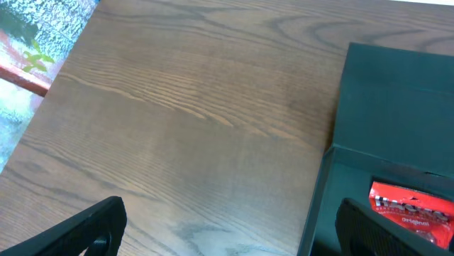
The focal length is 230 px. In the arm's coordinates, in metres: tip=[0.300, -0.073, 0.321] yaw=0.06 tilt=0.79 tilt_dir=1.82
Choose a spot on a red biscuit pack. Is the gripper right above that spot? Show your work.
Red biscuit pack: pixel (421, 212)
Spot straight below the gripper: (261, 206)
Offset right in the picture ≈ 0.232 m
Offset up in the picture ≈ -0.006 m
Picture right, in the arm's axes = (cos(yaw), sin(yaw)) = (cos(0.06), sin(0.06)) = (0.998, 0.060)
Picture up, in the arm's axes = (-sin(yaw), cos(yaw)) = (-0.060, 0.998)
Move = offset right · picture right + offset up · picture up = 0.232 · (0.998, 0.060) + (-0.006) · (-0.060, 0.998) = (0.232, 0.008) m
New position = tip + move = (0.300, -0.073) + (0.232, 0.008) = (0.532, -0.065) m
Distance to move = √(0.232² + 0.008²) = 0.232 m
Lined up (within 0.02 m)? 0.232 ≥ 0.02, so no
